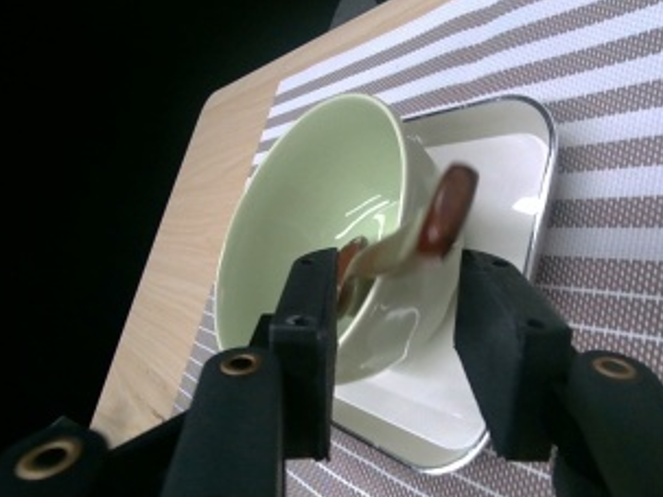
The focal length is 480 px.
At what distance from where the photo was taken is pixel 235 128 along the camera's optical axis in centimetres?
48.4

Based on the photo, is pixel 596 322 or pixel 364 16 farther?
pixel 364 16

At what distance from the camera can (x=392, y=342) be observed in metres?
0.17

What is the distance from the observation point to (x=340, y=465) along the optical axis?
0.23 meters

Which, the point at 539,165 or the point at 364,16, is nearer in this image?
the point at 539,165

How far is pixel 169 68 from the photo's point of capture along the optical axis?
1181 mm

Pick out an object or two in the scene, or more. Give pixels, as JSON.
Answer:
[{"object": "brown wooden spoon", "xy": [436, 222]}]

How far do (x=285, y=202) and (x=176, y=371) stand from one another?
233mm

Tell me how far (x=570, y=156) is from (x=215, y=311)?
165 millimetres

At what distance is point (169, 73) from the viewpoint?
3.876 feet

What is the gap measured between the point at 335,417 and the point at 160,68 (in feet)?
3.79

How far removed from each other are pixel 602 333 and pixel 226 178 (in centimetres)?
37.2

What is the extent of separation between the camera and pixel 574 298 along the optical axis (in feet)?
0.54

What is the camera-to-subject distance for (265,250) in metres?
0.24

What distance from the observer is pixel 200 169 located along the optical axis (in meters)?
0.53

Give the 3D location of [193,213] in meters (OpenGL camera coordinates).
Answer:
(-0.142, 0.036, -0.496)

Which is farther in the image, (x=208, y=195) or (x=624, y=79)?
(x=208, y=195)

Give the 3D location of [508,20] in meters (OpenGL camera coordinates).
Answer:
(0.088, 0.113, -0.233)
